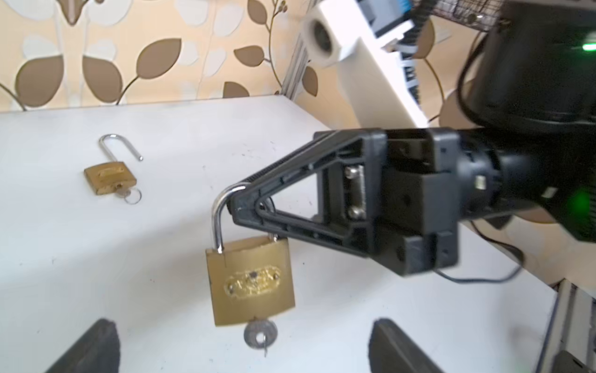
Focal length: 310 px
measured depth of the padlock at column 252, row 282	17.2 centimetres
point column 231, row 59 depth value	74.5 centimetres
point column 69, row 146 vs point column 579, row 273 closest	point column 69, row 146
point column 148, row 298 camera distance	31.5 centimetres
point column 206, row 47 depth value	67.2 centimetres
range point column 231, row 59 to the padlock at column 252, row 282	68.4 centimetres
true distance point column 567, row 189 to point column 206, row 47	65.8 centimetres
